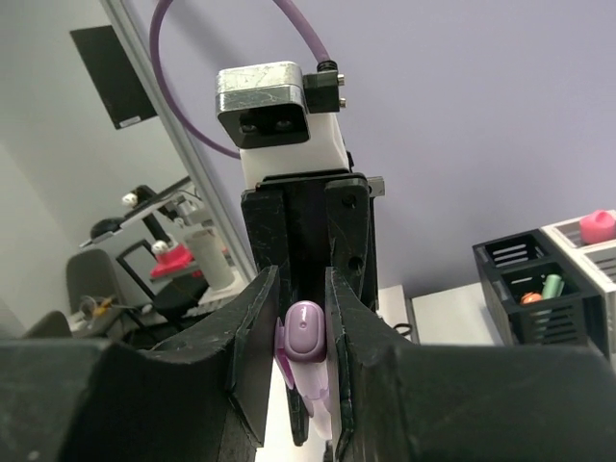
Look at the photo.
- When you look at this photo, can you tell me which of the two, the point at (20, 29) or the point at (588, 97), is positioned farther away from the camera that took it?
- the point at (20, 29)
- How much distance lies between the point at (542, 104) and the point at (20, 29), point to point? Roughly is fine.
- 2.6 m
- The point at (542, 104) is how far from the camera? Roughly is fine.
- 0.7 m
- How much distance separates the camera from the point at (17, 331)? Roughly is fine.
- 2.3 m
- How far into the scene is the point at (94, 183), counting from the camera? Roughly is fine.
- 2.4 m
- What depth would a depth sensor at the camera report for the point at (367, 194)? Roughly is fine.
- 0.2 m
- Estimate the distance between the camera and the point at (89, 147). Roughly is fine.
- 2.3 m
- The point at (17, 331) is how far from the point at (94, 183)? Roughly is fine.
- 1.0 m
